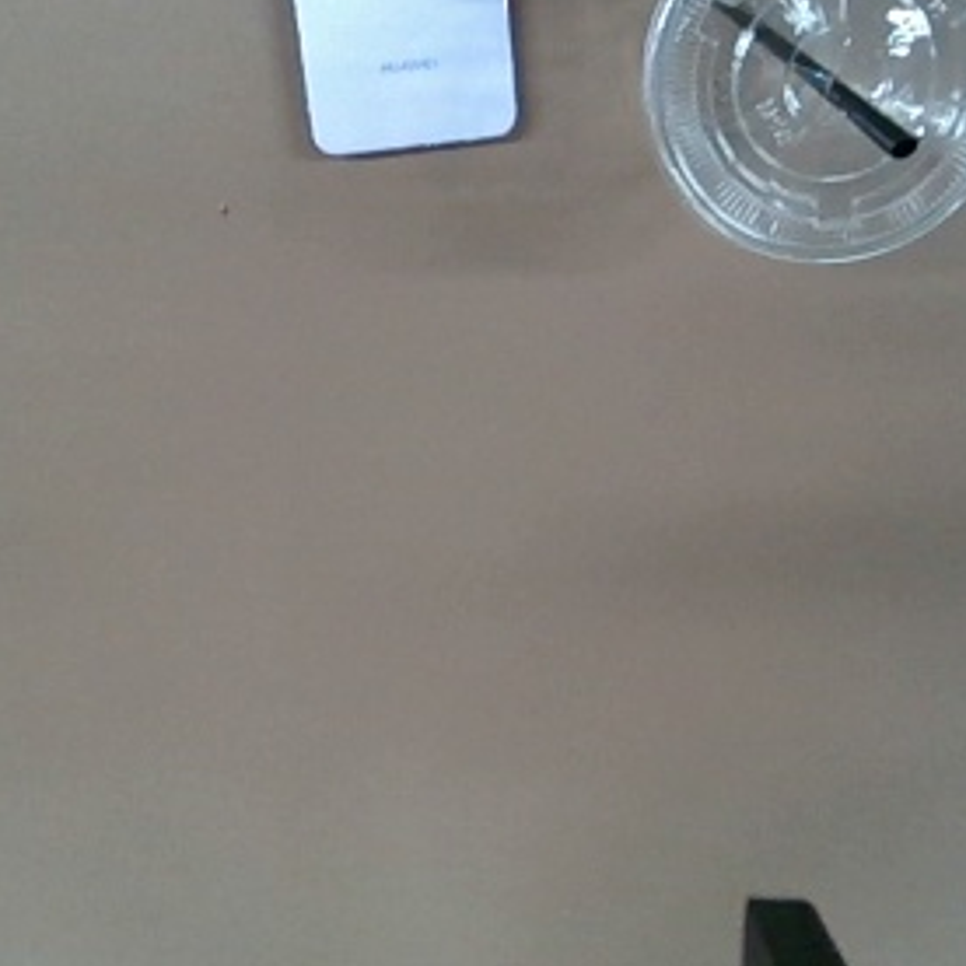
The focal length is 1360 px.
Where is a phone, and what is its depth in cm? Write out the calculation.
Position in the image: (400, 22)
Endpoints: (296, 36), (508, 11)
Size in pixels = sqrt((508 - 296)**2 + (36 - 11)**2) = 213 px
Physical size ~ 7.5 cm
Distance = focal length * physical size / size in pixels = 1360 * 7.5 / 213 = 47.9 cm
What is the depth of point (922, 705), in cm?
57.0
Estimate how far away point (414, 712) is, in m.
0.57
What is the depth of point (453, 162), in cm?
50.1
